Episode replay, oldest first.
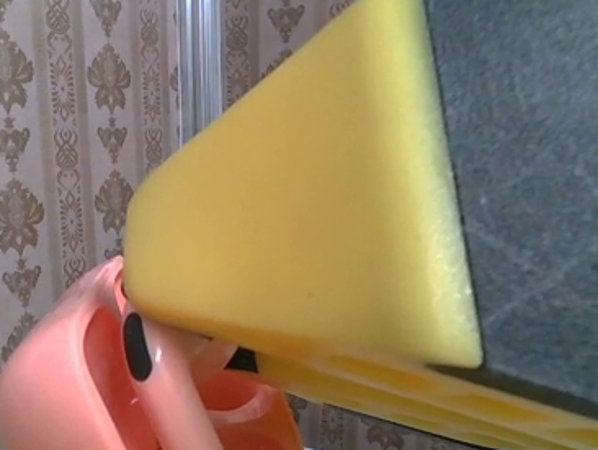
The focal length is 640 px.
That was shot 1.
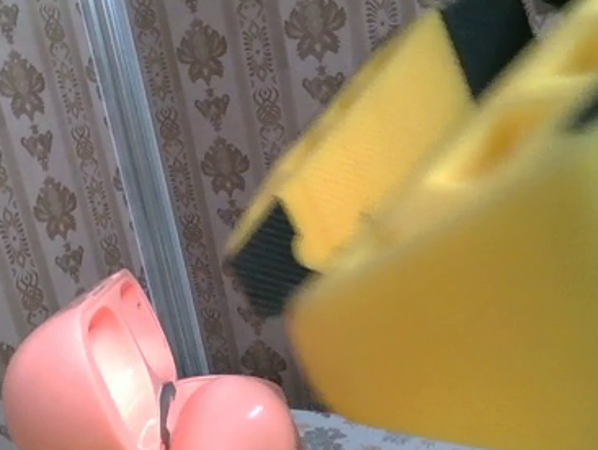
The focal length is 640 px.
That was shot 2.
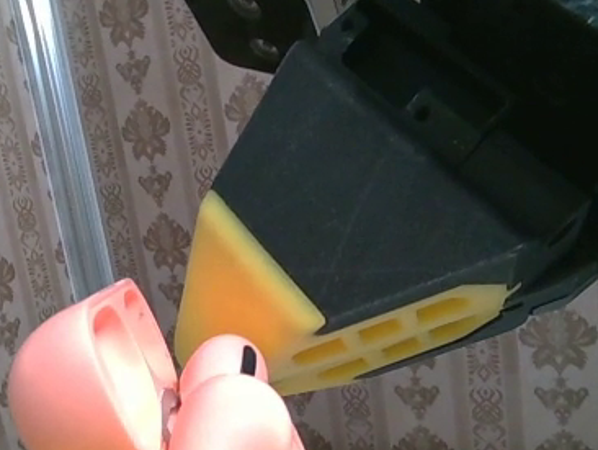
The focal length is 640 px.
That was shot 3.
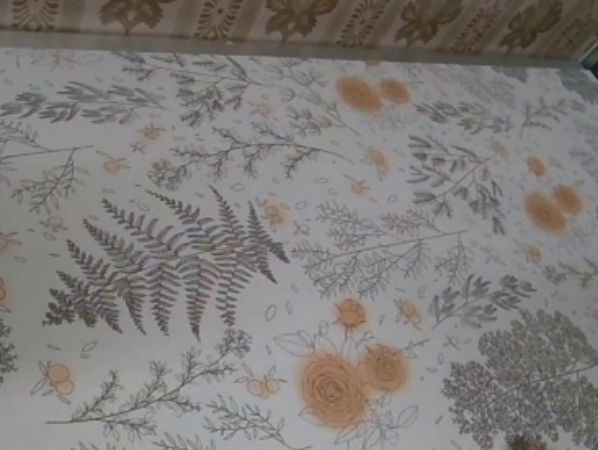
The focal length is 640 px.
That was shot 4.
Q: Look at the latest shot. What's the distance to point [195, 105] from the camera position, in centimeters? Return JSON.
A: {"value_cm": 44.9}
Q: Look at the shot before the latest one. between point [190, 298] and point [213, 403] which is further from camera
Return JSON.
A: {"value": "point [190, 298]"}
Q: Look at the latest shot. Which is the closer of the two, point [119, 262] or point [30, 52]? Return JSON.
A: {"value": "point [119, 262]"}
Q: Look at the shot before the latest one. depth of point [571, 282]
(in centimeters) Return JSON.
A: {"value_cm": 12.8}
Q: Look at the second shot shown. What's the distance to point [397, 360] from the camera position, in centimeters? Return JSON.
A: {"value_cm": 6.5}
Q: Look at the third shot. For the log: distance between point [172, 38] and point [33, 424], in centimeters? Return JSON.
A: {"value_cm": 71.9}
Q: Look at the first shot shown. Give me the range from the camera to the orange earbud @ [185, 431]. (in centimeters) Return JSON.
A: {"value_cm": 6.5}
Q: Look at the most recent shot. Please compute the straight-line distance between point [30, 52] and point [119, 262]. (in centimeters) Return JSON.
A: {"value_cm": 16.5}
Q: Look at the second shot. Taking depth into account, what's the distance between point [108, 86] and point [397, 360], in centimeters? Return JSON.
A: {"value_cm": 78.3}
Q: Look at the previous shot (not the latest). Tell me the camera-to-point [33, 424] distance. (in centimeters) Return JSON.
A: {"value_cm": 6.1}
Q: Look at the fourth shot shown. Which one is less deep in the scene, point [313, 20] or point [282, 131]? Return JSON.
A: {"value": "point [282, 131]"}
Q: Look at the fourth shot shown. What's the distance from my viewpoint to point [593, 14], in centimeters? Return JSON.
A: {"value_cm": 73.1}
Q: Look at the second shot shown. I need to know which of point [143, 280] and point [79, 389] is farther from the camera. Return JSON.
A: {"value": "point [143, 280]"}
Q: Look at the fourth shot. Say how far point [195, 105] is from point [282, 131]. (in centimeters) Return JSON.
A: {"value_cm": 6.6}
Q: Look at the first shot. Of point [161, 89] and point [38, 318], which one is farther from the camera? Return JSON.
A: {"value": "point [161, 89]"}
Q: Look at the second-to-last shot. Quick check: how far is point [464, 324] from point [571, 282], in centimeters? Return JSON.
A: {"value_cm": 2.1}
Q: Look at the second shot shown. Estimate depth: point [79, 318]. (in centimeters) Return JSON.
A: {"value_cm": 6.6}
